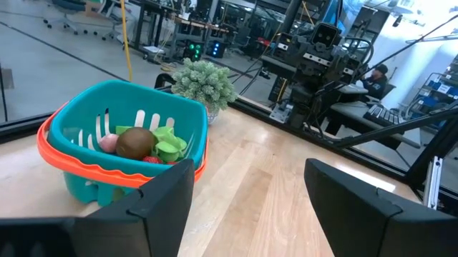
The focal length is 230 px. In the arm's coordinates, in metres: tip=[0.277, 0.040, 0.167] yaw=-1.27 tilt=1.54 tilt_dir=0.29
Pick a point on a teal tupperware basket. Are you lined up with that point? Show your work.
Teal tupperware basket: at (118, 103)
Where the gripper would land if lowered vertically: below the image
Offset right in the image ≈ -0.176 m
Offset up in the image ≈ 0.283 m
Image right, in the arm's axes = (cos(yaw), sin(yaw)) = (cos(-1.27), sin(-1.27)) = (0.296, -0.955)
Image up, in the arm's axes = (-sin(yaw), cos(yaw)) = (0.955, 0.296)
Move = offset right × image right + offset up × image up = -0.176 × (0.296, -0.955) + 0.283 × (0.955, 0.296) = (0.218, 0.252) m
New position = tip + move = (0.277, 0.040) + (0.218, 0.252) = (0.495, 0.292) m
Length of the move = √(0.218² + 0.252²) = 0.333 m
Lined up (within 0.02 m)? 0.333 ≥ 0.02, so no
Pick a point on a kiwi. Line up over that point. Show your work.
Kiwi: at (136, 143)
Where the gripper would land if lowered vertically: below the image
Offset right in the image ≈ -0.113 m
Offset up in the image ≈ 0.209 m
Image right, in the arm's axes = (cos(yaw), sin(yaw)) = (cos(-1.27), sin(-1.27)) = (0.296, -0.955)
Image up, in the arm's axes = (-sin(yaw), cos(yaw)) = (0.955, 0.296)
Move = offset right × image right + offset up × image up = -0.113 × (0.296, -0.955) + 0.209 × (0.955, 0.296) = (0.166, 0.170) m
New position = tip + move = (0.277, 0.040) + (0.166, 0.170) = (0.443, 0.210) m
Length of the move = √(0.166² + 0.170²) = 0.238 m
Lined up already (within 0.02 m)? 0.238 ≥ 0.02, so no
